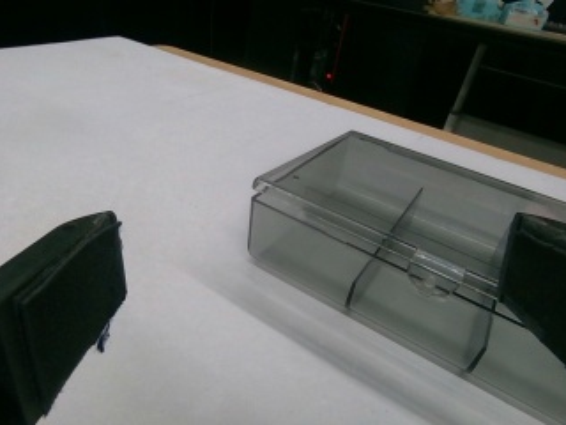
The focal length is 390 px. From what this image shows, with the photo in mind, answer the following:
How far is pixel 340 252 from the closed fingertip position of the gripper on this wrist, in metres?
0.067

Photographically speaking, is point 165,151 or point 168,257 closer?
point 168,257

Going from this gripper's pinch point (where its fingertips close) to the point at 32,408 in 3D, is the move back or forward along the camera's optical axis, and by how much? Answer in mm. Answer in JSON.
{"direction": "back", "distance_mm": 58}

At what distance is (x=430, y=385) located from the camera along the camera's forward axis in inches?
6.67

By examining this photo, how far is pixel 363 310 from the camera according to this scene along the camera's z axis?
183 millimetres

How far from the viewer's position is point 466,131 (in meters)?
1.559

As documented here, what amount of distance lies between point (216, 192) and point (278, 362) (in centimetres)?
14.1

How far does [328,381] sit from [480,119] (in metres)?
1.615

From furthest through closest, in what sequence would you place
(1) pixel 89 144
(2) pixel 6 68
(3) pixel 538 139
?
1. (3) pixel 538 139
2. (2) pixel 6 68
3. (1) pixel 89 144

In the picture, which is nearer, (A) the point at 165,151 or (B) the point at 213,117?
(A) the point at 165,151

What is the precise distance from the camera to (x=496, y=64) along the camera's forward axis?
143.2cm

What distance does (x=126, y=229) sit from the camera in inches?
8.96

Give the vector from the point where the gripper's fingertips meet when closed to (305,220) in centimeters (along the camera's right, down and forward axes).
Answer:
(0.3, -0.3, 6.8)

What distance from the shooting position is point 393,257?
0.161m

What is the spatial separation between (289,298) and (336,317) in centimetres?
2.6

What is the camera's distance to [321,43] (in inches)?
70.53

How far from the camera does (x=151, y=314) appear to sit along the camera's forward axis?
0.179m

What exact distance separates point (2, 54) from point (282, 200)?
0.494 m

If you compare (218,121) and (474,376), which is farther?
(218,121)

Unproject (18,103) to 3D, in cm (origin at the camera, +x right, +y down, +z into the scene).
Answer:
(-25.0, -10.3, 35.8)

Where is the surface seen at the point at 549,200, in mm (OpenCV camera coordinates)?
(155, -7, 224)

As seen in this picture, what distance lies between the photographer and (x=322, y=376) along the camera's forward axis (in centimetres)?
16.5

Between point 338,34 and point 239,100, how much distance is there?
149.8cm

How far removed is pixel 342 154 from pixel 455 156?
0.185m

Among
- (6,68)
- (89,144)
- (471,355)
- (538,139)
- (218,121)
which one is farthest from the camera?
(538,139)

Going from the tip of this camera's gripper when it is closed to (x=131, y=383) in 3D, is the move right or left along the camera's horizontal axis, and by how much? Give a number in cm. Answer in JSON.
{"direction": "left", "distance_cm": 6.7}

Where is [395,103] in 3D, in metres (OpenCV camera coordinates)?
(0.494, -0.479, 1.696)
